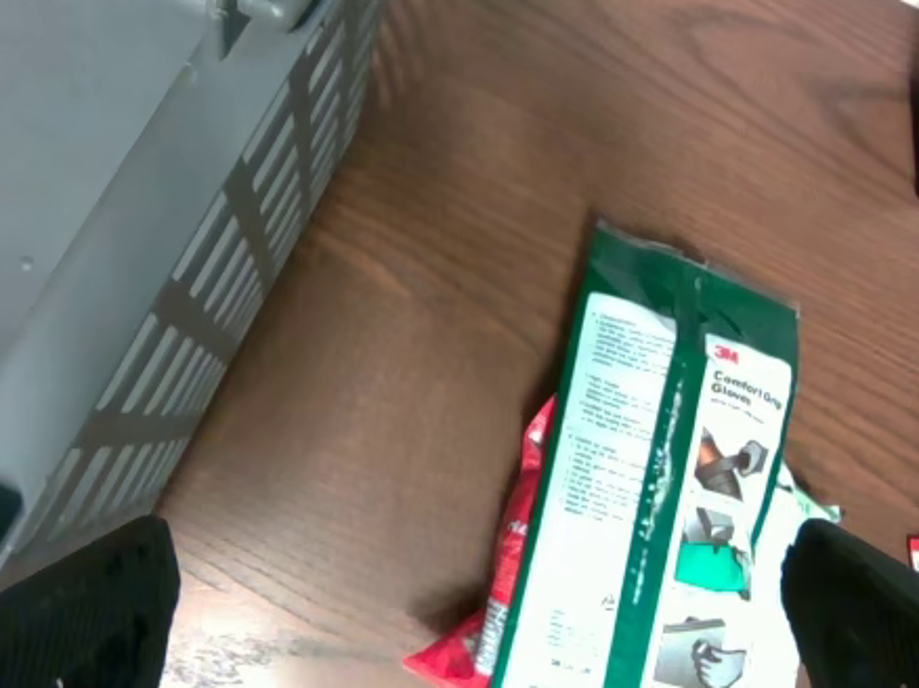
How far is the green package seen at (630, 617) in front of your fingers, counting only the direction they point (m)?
0.162

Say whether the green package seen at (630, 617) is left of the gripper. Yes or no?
No

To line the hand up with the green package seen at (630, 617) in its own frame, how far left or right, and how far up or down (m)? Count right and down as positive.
(0.076, 0.205)

